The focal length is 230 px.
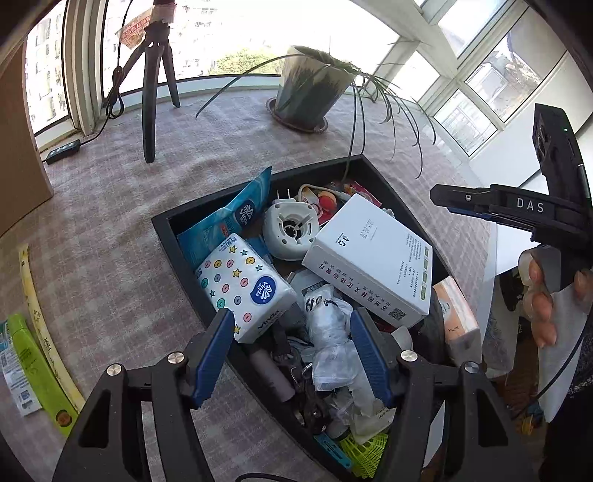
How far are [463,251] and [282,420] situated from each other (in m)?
0.548

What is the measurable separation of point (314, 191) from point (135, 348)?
0.920ft

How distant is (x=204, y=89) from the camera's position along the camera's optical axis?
336 mm

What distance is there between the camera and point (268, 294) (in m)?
0.151

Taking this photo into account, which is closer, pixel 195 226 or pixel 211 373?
pixel 211 373

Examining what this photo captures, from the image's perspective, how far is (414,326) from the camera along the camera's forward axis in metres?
0.178

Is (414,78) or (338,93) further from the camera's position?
(414,78)

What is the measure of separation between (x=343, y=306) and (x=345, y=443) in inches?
5.64

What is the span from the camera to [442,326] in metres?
0.205

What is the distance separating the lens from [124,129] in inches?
9.68

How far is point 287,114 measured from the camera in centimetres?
35.8

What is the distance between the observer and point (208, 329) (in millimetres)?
91

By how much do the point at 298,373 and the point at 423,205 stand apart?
1.463 ft

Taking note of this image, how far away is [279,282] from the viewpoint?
0.511 feet

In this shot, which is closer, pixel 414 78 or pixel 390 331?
pixel 390 331

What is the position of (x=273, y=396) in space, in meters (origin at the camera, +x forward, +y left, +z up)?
(0.144, 0.014, -0.108)

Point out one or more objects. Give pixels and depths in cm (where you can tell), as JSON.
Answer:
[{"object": "blue wipes pack", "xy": [226, 226], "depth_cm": 18.7}, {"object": "green tube", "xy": [33, 363]}, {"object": "white box", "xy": [371, 260], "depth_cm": 18.6}, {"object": "star-patterned tissue pack", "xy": [245, 286], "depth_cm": 15.8}, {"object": "black tray", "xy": [174, 256], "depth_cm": 16.4}, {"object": "crumpled clear plastic bag", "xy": [330, 334]}]

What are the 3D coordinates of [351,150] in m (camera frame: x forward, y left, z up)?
(0.403, -0.113, 0.196)
